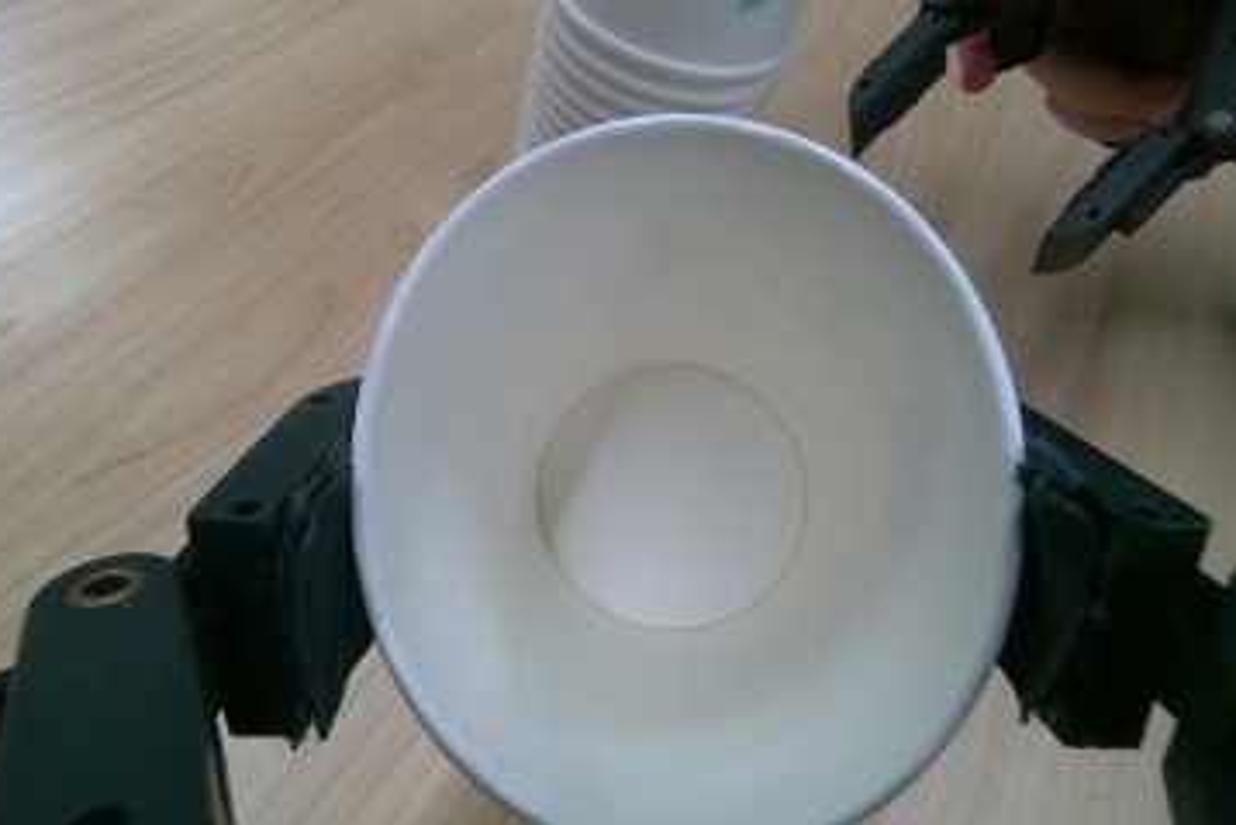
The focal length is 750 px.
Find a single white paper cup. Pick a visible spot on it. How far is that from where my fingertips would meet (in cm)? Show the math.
Where the fingertips would meet: pixel (639, 427), depth ≈ 11.2 cm
Single white paper cup: pixel (688, 502), depth ≈ 12.8 cm
Forward = object depth - fingertip depth = 12.8 - 11.2 = 1.6 cm
Right of the fingertips ≈ 1.0 cm
Down from the fingertips ≈ 1.3 cm
Straight-line distance = sqrt(forward^2 + right^2 + down^2) = sqrt(1.6^2 + 1.0^2 + 1.3^2) = 2.3 cm
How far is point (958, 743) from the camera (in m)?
0.219
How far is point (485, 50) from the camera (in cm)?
35.1
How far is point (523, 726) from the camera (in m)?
0.084
